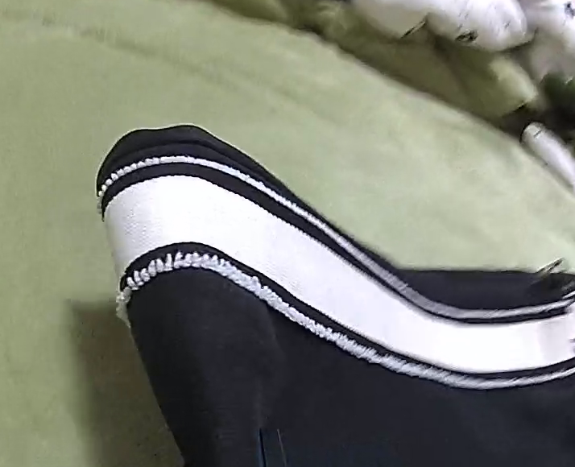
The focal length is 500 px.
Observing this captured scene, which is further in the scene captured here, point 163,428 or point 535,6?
point 535,6

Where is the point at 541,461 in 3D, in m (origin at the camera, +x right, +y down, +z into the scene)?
(0.132, 0.107, 0.208)

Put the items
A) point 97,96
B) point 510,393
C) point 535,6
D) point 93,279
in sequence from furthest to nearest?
point 535,6 → point 97,96 → point 510,393 → point 93,279

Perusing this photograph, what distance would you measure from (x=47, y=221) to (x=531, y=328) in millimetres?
271

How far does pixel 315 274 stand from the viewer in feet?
0.611

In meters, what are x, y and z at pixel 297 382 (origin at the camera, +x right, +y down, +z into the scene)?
(0.004, 0.052, 0.170)

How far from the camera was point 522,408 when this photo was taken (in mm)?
230

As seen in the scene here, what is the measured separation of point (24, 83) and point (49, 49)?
73mm

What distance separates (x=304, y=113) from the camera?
0.435m

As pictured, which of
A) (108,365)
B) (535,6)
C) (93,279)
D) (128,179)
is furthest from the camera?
(535,6)

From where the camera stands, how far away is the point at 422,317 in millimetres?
235

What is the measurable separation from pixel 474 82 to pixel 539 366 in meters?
0.582

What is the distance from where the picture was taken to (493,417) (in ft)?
0.706

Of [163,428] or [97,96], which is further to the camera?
[97,96]

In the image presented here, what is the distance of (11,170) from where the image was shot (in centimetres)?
23.7

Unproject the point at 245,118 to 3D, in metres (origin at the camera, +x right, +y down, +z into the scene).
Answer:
(-0.031, -0.090, 0.381)

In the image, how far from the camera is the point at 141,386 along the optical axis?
0.573ft

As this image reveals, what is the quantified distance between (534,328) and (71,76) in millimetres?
362

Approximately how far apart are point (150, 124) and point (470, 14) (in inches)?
19.95

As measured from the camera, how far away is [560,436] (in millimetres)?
227

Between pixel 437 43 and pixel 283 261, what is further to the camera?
pixel 437 43

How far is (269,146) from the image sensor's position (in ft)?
1.186

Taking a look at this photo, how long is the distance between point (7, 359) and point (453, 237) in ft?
1.083
